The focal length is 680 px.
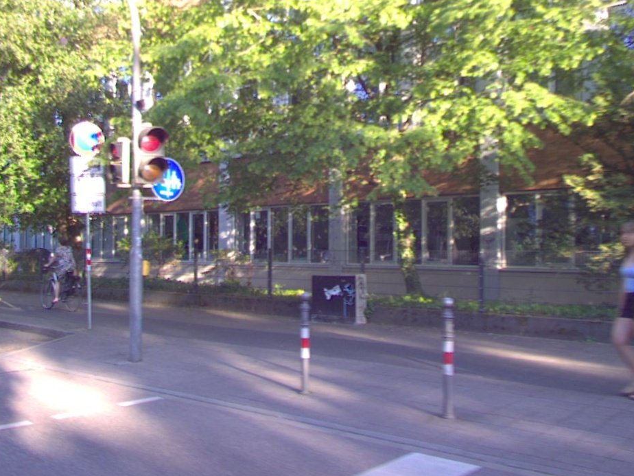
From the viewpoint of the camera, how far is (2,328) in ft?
53.0

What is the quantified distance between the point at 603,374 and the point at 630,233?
3768 millimetres

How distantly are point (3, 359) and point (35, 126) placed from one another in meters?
8.86

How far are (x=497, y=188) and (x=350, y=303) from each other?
5181 millimetres

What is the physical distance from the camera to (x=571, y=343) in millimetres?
10516

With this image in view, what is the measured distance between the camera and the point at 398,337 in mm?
12563

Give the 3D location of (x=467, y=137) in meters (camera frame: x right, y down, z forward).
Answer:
(2.26, -1.46, 10.32)

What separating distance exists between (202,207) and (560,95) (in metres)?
7.31

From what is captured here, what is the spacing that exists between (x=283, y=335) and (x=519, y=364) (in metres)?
5.25

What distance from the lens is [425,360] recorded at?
10.4 m

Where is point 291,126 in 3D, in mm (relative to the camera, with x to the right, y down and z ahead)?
(-507, -2136, 13444)

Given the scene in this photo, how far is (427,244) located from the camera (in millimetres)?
17290

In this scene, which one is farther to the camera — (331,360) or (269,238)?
(269,238)

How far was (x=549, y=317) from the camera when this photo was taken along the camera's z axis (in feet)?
42.6

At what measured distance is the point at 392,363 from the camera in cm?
1007

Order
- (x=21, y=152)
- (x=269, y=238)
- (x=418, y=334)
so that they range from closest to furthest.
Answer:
(x=418, y=334)
(x=21, y=152)
(x=269, y=238)

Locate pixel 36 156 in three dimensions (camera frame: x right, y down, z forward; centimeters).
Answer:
(-797, -224, 1927)

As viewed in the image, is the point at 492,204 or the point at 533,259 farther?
the point at 492,204

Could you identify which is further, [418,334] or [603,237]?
[418,334]

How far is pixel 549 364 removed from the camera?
9.88 m

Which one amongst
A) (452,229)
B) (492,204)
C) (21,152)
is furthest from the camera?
(21,152)

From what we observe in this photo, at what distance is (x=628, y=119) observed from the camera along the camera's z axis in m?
10.1

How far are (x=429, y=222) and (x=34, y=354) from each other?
41.5 feet
